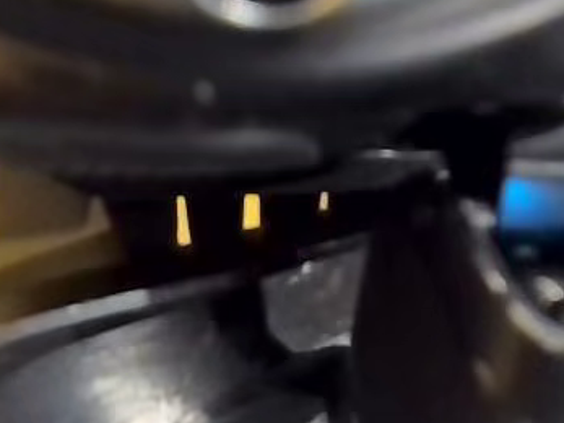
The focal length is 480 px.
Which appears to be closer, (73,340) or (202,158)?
(202,158)

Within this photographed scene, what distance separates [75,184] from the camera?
81mm

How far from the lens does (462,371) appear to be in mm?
54

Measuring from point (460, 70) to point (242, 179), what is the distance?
3.3 centimetres

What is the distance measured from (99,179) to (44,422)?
0.053 meters

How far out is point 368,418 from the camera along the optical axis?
7.3cm

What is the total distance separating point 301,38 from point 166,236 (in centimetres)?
4.9

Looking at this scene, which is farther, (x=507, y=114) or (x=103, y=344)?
(x=103, y=344)

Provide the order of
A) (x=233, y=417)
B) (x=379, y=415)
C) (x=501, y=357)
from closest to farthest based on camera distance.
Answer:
(x=501, y=357), (x=379, y=415), (x=233, y=417)

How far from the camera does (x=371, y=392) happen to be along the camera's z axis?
7.1cm

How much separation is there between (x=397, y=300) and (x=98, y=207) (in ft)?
0.172

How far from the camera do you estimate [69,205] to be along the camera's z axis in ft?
0.268

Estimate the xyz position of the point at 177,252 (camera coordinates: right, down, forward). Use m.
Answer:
(-0.019, 0.008, 0.087)

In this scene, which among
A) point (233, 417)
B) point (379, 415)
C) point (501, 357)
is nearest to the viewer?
point (501, 357)

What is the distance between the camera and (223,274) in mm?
90

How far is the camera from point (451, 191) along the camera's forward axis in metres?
0.058

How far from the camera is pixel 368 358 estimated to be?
7.2 centimetres

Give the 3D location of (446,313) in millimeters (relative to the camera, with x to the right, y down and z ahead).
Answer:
(18, 12, 56)

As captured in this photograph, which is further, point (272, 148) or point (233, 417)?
point (233, 417)

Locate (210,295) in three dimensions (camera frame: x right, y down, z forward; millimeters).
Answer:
(-14, 16, 91)

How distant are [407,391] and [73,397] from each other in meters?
0.071

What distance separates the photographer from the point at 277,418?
10.3cm

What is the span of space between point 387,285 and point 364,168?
0.052 ft
